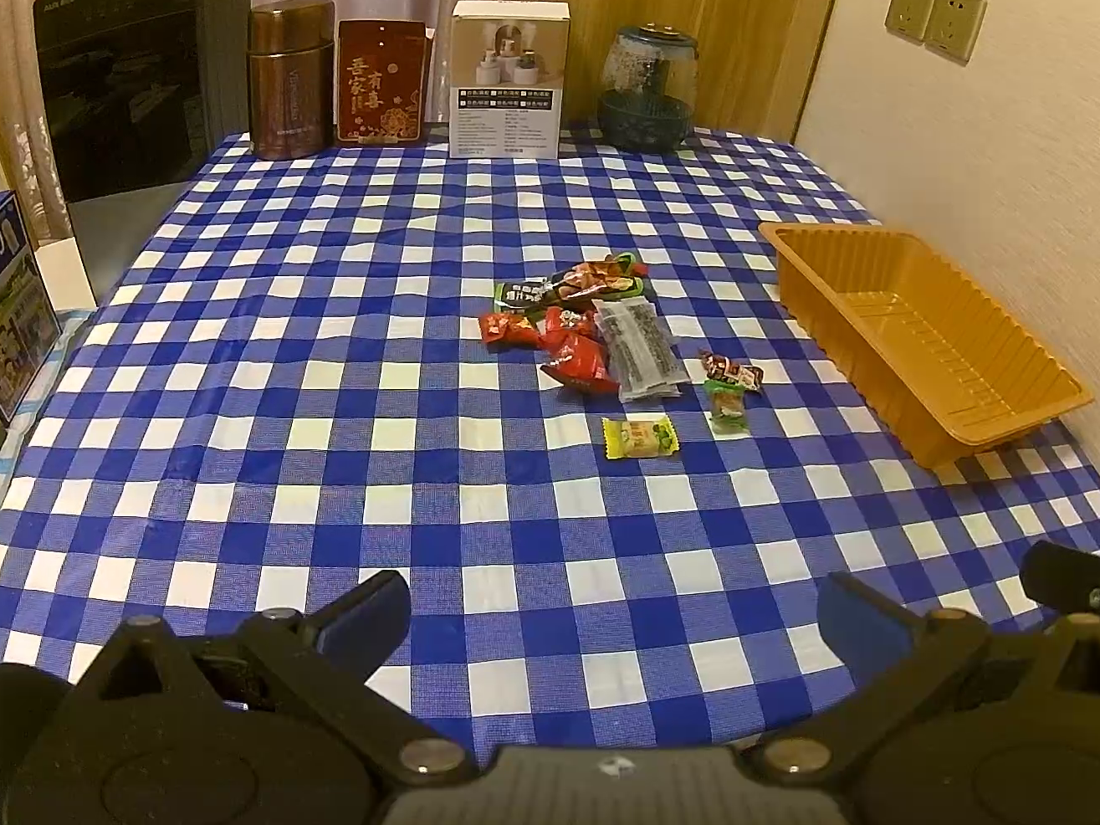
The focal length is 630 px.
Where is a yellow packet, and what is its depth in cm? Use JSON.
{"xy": [640, 438], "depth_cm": 38.3}
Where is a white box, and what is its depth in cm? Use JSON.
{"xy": [509, 89], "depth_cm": 63.6}
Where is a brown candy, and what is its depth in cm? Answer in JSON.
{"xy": [733, 370], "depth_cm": 44.2}
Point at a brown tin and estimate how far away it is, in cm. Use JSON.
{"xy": [289, 79], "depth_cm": 57.5}
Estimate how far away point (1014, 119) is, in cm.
49.6
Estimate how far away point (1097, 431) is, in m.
0.449
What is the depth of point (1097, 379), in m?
0.448
